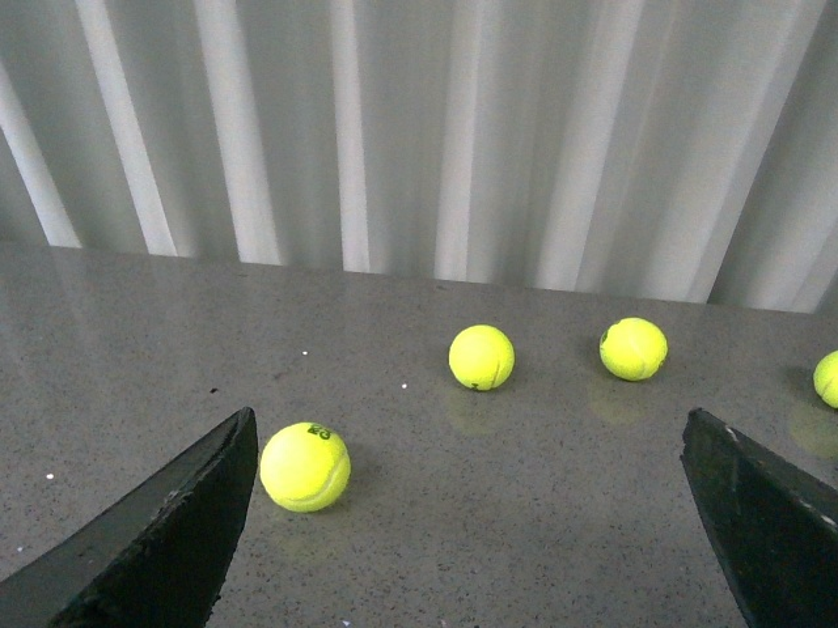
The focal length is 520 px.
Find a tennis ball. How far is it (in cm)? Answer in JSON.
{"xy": [304, 466], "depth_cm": 38.0}
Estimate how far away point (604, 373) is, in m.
0.58
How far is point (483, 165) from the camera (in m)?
0.66
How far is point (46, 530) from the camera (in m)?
0.38
